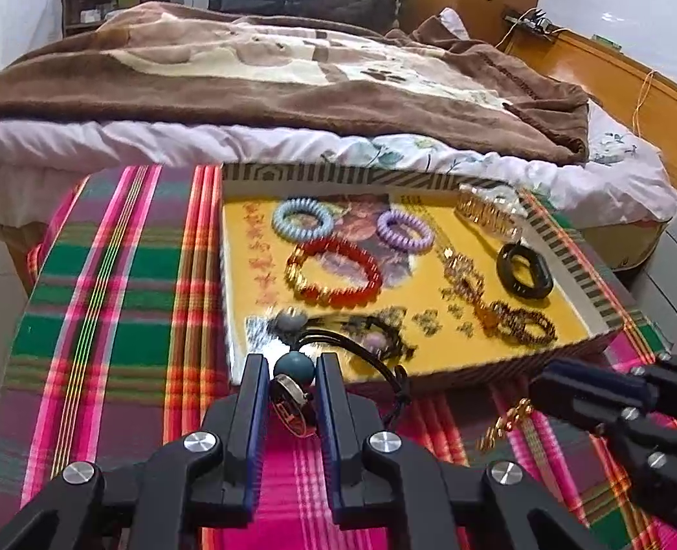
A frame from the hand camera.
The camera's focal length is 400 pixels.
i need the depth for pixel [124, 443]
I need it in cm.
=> ~17.6 cm
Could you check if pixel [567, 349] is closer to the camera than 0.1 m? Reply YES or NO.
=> NO
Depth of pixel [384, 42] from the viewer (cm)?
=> ~171.1 cm
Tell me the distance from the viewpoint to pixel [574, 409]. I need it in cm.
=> ~13.4 cm
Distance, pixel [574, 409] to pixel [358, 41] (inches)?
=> ~68.8 in
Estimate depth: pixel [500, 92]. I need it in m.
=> ~1.333 m
